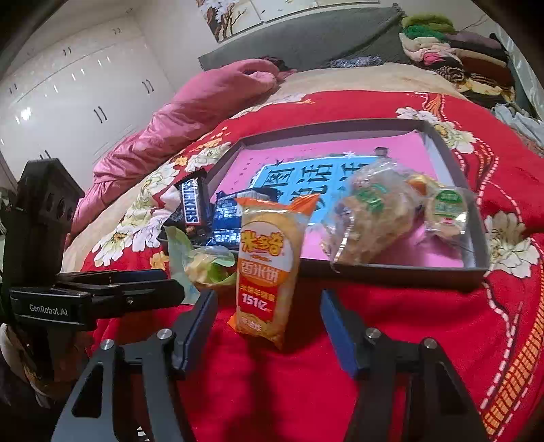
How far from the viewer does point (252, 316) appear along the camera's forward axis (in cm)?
12.1

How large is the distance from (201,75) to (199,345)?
93.6 centimetres

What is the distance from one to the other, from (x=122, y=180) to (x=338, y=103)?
752mm

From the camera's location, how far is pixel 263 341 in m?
0.137

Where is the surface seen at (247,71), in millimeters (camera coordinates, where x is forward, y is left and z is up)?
(929, 129, 972)

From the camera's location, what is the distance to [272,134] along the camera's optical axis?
30.8 centimetres

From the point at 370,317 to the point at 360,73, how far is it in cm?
115.9

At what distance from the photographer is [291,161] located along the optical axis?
0.895 feet

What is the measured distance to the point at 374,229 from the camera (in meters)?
0.116

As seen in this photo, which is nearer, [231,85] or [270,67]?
[231,85]

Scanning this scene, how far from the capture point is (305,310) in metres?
0.134

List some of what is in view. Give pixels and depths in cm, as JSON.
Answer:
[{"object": "small round packet", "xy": [445, 207], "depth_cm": 10.6}, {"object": "tray", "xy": [391, 272], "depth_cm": 10.2}, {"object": "orange rice cracker pack", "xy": [269, 265], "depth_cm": 11.0}, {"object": "green packet", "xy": [207, 261], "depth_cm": 15.2}, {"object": "pink quilt", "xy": [190, 115], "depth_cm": 63.9}]

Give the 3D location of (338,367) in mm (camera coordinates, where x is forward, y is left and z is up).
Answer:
(106, -42, -79)

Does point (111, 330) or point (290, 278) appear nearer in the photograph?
point (290, 278)

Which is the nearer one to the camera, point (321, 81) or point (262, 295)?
point (262, 295)

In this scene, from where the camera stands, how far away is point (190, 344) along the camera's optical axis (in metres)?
0.072

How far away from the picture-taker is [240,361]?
0.430 ft

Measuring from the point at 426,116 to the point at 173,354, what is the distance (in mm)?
478
